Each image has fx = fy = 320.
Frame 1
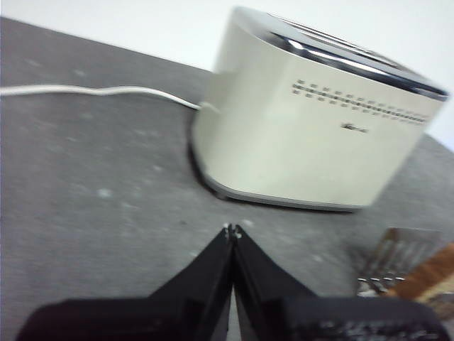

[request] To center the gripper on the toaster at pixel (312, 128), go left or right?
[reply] Right.
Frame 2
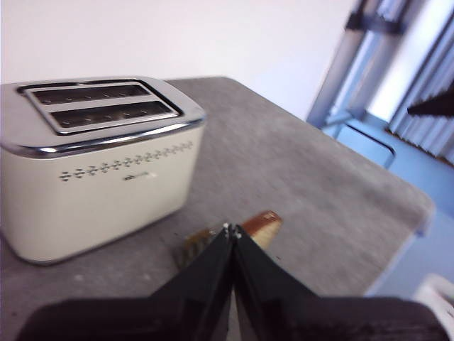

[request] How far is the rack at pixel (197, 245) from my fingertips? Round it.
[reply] 33 cm.
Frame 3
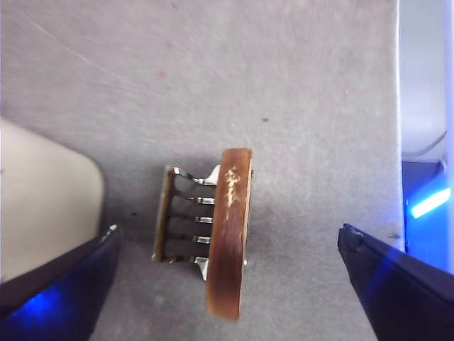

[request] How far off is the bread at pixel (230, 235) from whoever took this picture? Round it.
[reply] 17 cm.
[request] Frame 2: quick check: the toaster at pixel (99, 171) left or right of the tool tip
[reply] Left.
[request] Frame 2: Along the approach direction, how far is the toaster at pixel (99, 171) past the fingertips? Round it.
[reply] 21 cm.
